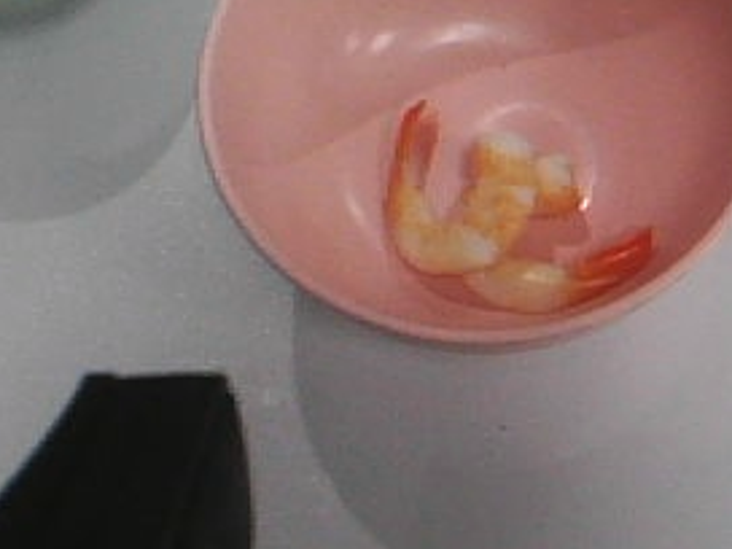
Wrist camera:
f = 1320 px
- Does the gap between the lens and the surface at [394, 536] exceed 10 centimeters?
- Yes.
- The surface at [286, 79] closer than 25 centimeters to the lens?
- No.
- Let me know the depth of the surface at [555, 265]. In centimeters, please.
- About 32.9 centimeters.
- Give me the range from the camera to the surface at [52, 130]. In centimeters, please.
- About 37.8 centimeters.
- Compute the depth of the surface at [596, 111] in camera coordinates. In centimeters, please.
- About 34.5 centimeters.
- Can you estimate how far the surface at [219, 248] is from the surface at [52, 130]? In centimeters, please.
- About 6.1 centimeters.
